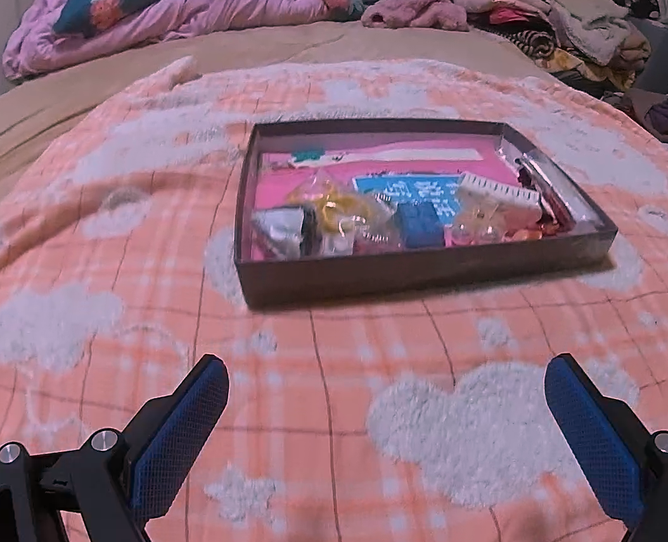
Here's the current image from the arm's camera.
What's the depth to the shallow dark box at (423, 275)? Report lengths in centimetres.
25.7 centimeters.

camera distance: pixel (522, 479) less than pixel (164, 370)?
Yes.

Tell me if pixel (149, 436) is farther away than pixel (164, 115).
No.

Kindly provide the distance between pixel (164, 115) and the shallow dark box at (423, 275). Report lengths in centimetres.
48.3 centimeters.

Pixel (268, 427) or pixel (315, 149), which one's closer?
Pixel (268, 427).

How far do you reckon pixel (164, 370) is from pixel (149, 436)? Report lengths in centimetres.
15.2 centimeters.

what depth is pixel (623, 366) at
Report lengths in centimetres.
21.3 centimeters.

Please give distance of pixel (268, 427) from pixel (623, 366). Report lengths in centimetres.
23.6 centimeters.

